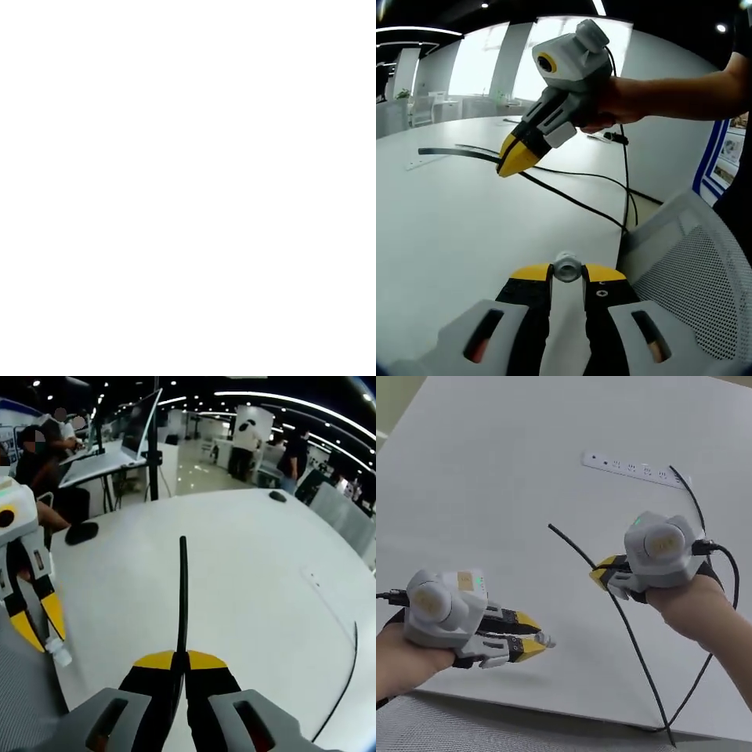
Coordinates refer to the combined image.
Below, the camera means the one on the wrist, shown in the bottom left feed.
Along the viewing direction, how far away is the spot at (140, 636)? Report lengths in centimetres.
Maybe 23.5 cm.
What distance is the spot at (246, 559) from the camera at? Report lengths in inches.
14.9 in, roughly.
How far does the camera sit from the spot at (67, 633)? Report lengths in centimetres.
21.1 cm.
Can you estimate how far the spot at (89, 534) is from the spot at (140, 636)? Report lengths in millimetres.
~294 mm
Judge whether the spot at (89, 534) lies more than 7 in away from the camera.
Yes
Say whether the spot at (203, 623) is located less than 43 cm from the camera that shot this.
Yes
